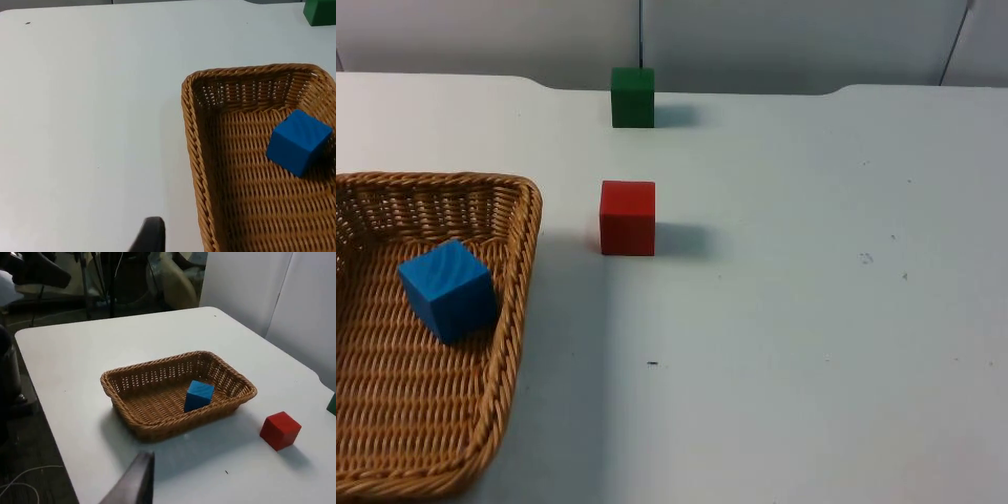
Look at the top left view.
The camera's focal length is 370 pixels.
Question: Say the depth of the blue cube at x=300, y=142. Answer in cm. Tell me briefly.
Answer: Its depth is about 42.7 cm.

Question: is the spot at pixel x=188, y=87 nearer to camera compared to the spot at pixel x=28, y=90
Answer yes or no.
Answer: yes

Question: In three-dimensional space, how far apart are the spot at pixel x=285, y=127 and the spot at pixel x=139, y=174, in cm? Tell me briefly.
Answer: Approximately 19.0 cm.

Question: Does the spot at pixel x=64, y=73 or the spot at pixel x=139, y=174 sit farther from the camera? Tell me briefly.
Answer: The spot at pixel x=64, y=73 sits farther back.

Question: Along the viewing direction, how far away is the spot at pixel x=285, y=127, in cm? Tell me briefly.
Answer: Roughly 44.3 cm.

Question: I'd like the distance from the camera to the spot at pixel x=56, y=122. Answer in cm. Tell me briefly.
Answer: It's roughly 55.7 cm from the lens.

